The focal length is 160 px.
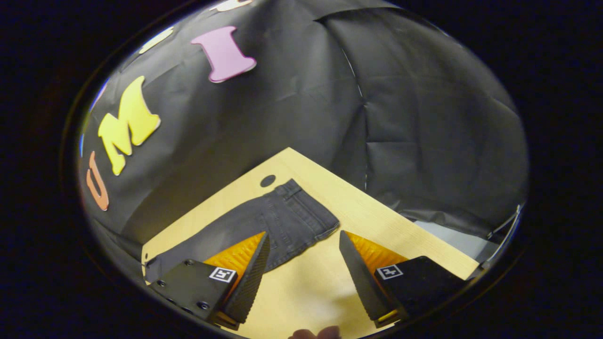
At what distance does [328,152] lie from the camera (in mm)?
595

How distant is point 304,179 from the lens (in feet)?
1.167

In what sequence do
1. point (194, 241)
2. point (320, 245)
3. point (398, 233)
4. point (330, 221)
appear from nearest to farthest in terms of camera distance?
point (398, 233) → point (320, 245) → point (330, 221) → point (194, 241)

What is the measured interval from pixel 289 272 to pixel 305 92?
58.1 cm

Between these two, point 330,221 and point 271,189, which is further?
point 271,189

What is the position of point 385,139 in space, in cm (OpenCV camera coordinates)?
(39.2, -18.6, 62.7)

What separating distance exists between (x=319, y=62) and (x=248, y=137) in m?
0.428

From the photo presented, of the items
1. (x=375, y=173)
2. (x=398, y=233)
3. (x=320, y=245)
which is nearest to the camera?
(x=398, y=233)

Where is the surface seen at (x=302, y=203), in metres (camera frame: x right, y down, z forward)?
(-0.001, 0.064, 0.278)

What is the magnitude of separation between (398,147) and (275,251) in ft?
2.300

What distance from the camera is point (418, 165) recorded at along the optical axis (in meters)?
0.591

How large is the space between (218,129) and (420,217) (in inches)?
46.27

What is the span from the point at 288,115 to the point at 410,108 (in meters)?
0.501

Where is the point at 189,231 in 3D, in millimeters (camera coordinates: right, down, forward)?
(-362, 209, 343)

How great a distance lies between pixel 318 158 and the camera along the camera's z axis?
59.9 cm

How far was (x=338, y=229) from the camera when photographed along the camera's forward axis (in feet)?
0.700

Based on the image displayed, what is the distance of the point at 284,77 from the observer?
42.4cm

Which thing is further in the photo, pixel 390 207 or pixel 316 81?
pixel 390 207

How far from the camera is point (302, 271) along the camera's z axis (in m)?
0.171

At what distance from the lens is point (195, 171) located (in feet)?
1.346

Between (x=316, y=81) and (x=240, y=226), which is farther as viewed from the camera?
(x=316, y=81)

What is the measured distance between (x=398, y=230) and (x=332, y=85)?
1.886 feet

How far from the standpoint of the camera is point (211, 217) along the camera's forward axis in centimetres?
36.4
